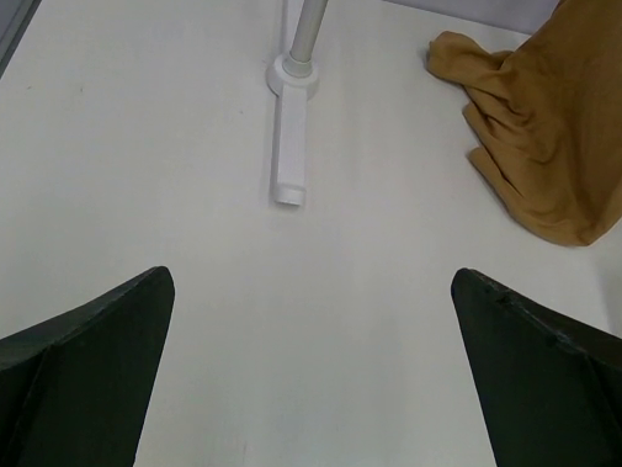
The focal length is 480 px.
> Depth-wise, the point at (x=428, y=139) or the point at (x=177, y=226): which comes first? Tell me briefly.
That's the point at (x=177, y=226).
> what is distance of the point at (x=235, y=420) to the camera
Report lengths in centimetres. Roughly is fine. Tell me briefly.
Estimated at 39 cm.
> How far away from the viewer does the point at (x=613, y=6) sit, in centimetres? Roughly is fine. Tell me briefly.
Maybe 52 cm.
> Please report the distance between the lens and the point at (x=347, y=24). Report lengths in centimetres. Roughly is fine. Tell me briefly.
67 cm or so.
> What's the range from the camera to the point at (x=418, y=296), in centimetres? Roughly is fine. Tell me briefly.
48 cm or so.
> What is the direct line distance between the point at (x=131, y=323) and the point at (x=613, y=6), in centimetres? Roughly is fine. Tell me briefly.
~63 cm
> Find the distance between the point at (x=131, y=323) and the camera. Report lengths in centimetres. Roughly is fine. Tell me briefly.
12 cm or so.
